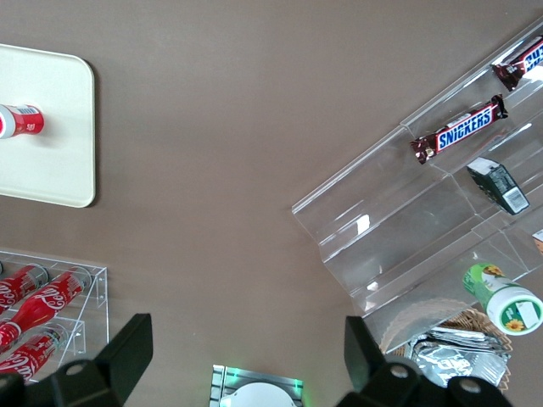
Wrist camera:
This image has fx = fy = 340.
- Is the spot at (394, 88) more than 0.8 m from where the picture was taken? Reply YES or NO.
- NO.
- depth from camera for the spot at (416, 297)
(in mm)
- From the viewpoint of this photo, the spot at (416, 297) is 583 mm away.
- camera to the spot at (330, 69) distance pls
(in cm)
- The depth of the spot at (330, 69) is 51.8 cm.
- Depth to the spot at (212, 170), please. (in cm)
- The spot at (212, 170) has a depth from the camera of 57.6 cm.
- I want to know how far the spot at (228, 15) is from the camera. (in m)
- The camera is separated from the spot at (228, 15) by 0.503 m.
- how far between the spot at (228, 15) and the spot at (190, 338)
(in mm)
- The actual distance between the spot at (228, 15) and the spot at (190, 338) is close to 598 mm.
